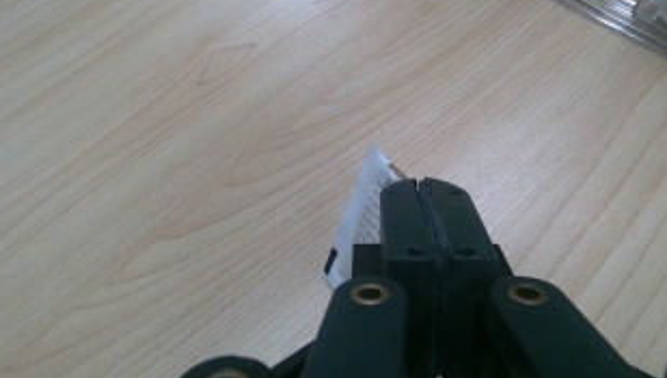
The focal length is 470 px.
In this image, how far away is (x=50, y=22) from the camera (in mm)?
247

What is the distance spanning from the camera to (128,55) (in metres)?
0.229

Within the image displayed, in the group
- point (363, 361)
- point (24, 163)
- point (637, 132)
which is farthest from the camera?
point (24, 163)

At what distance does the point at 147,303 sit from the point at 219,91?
94mm

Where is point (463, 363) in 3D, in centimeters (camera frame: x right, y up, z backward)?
(2.3, -3.1, -8.1)

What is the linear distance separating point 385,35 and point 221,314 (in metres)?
0.140

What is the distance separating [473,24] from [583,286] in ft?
0.416

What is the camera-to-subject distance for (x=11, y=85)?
0.748 ft

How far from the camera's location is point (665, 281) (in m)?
0.148

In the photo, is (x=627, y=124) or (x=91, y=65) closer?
(x=627, y=124)

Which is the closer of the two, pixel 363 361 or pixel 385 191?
pixel 363 361

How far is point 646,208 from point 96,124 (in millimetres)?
224

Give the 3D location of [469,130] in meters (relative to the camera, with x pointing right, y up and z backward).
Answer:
(0.055, 0.023, -0.185)

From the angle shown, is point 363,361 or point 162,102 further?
point 162,102

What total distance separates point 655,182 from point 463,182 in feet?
0.234

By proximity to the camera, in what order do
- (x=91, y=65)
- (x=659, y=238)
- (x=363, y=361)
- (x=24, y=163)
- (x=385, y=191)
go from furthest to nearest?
1. (x=91, y=65)
2. (x=24, y=163)
3. (x=659, y=238)
4. (x=385, y=191)
5. (x=363, y=361)

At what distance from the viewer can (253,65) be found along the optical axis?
216mm

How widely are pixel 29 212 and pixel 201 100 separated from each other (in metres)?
0.080

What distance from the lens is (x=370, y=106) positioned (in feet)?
0.647

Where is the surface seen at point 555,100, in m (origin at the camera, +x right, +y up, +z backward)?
(0.092, 0.037, -0.187)

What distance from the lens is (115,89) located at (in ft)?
0.720

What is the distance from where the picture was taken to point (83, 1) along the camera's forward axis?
0.252m

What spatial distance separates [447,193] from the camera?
0.366 ft
